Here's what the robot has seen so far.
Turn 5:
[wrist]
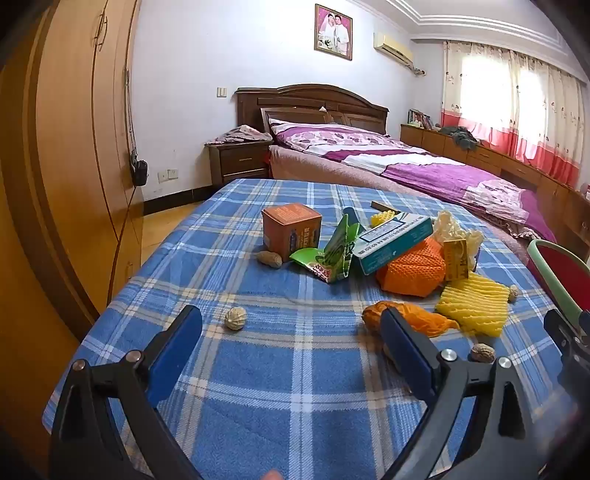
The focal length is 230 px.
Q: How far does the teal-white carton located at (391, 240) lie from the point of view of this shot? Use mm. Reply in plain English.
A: The estimated depth of the teal-white carton located at (391, 240) from the camera is 196 millimeters.
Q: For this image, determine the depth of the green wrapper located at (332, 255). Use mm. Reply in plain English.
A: The green wrapper located at (332, 255) appears at a camera distance of 227 millimeters.
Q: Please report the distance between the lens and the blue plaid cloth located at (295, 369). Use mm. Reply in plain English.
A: The distance between the lens and the blue plaid cloth located at (295, 369) is 135 millimeters.
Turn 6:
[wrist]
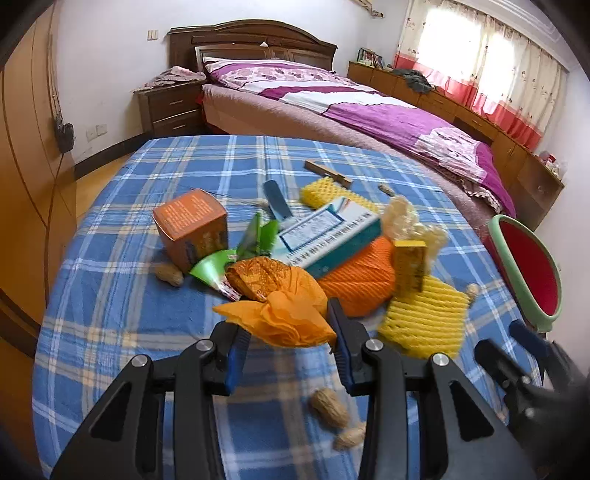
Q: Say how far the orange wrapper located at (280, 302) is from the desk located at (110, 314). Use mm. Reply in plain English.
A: The orange wrapper located at (280, 302) and the desk located at (110, 314) sit about 150 millimeters from each other.
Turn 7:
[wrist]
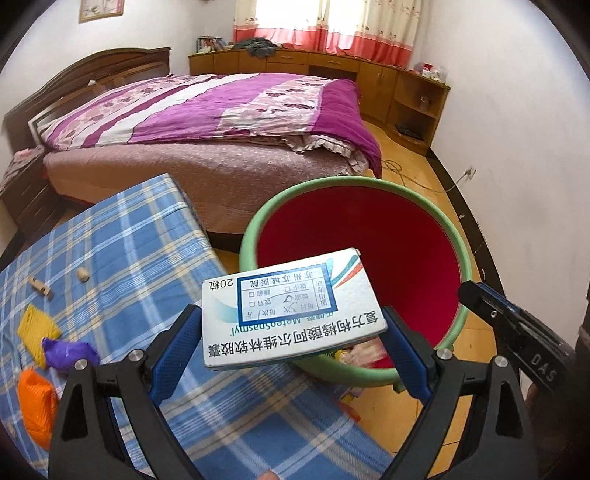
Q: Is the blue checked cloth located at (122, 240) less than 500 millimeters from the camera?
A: Yes.
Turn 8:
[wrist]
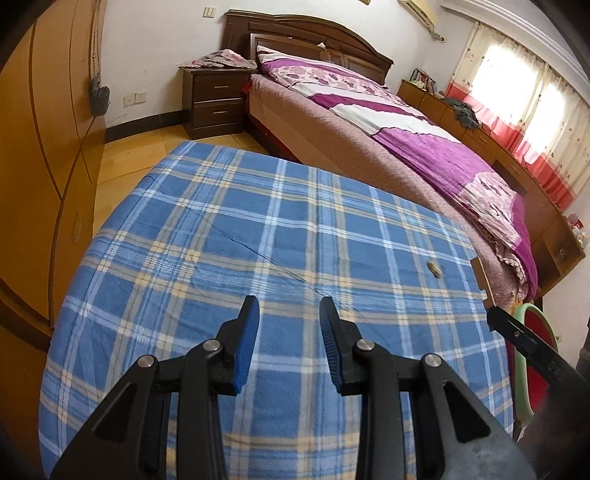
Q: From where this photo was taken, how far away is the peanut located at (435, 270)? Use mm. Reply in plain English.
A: From where the picture was taken, the peanut located at (435, 270) is about 265 millimeters away.
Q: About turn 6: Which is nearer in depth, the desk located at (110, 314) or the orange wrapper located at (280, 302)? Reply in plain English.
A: Between the desk located at (110, 314) and the orange wrapper located at (280, 302), the one more in the foreground is the orange wrapper.
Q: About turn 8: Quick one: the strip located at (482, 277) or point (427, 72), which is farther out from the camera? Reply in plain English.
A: Comparing how far point (427, 72) and the strip located at (482, 277) are from the camera, the farther is point (427, 72).
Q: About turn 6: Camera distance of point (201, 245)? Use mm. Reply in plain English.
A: The z-distance from the camera to point (201, 245) is 164 millimeters.
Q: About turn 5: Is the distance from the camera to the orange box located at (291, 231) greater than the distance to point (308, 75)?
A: No.
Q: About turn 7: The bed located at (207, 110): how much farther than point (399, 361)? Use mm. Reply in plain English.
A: Along the viewing axis, the bed located at (207, 110) lies beyond point (399, 361) by 559 millimeters.
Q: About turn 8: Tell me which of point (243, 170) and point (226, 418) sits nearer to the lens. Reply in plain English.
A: From the camera's viewpoint, the closer of point (243, 170) and point (226, 418) is point (226, 418).
